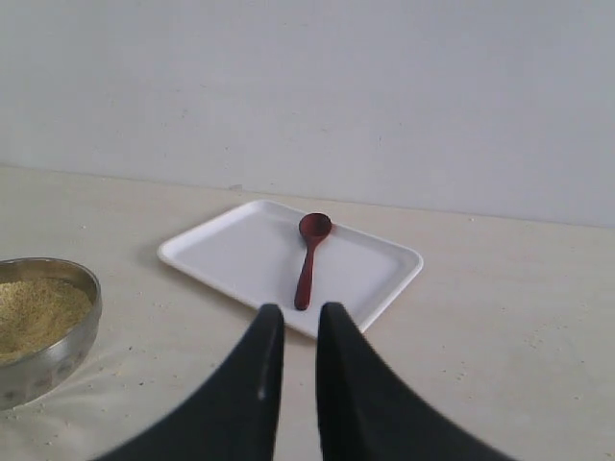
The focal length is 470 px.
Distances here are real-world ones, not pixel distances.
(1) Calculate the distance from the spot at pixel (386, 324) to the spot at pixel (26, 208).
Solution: 507 millimeters
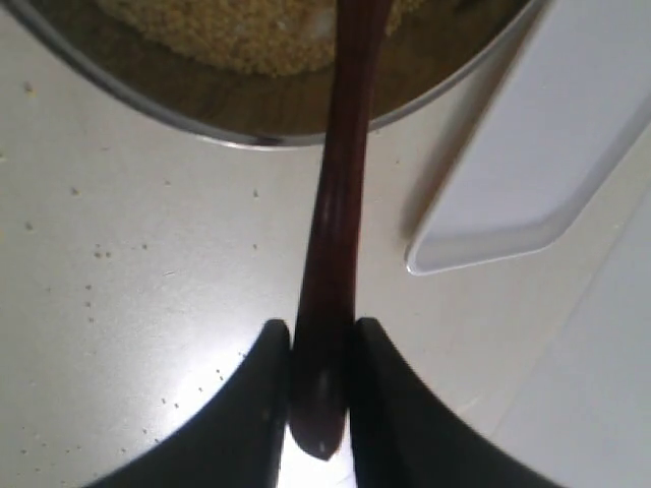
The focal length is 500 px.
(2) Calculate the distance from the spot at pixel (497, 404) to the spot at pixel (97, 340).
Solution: 746 millimeters
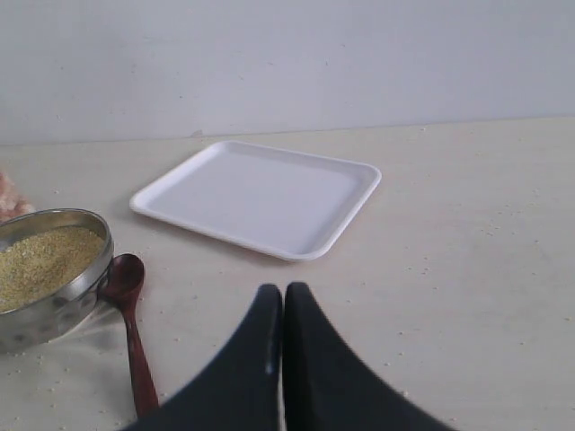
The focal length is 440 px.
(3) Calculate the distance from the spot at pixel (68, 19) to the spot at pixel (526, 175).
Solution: 628 millimeters
